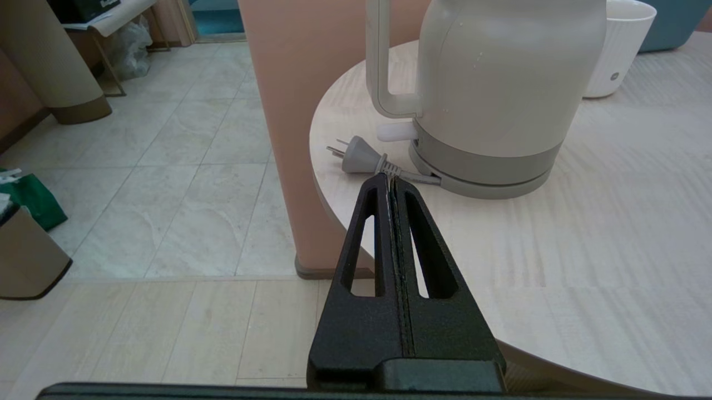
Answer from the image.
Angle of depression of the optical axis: 44 deg
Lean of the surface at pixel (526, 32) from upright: 14 deg
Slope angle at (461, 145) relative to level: 86 deg
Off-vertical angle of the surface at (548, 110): 3 deg
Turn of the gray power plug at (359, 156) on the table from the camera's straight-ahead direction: 81 deg
